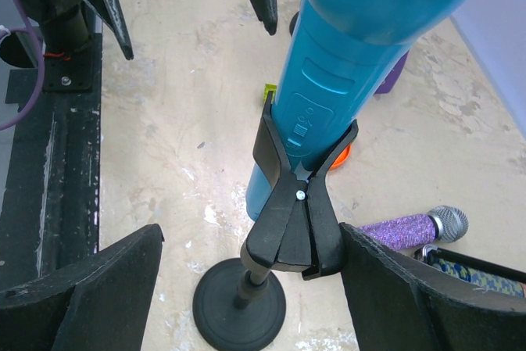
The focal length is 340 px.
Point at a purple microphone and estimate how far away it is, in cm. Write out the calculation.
Position in the image: (406, 232)
Endpoints: (411, 216), (418, 244)
Apparent size = √((418 - 411)² + (244 - 216)²) = 29 px
Actual size ≈ 3.8 cm
Distance from the camera = focal length · actual size / apparent size = 340 · 3.8 / 29 = 44.6 cm
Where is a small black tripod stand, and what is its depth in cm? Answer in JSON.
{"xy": [294, 242], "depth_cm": 12.9}
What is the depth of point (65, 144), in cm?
46.7
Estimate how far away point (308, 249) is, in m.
0.13
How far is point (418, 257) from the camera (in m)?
0.43
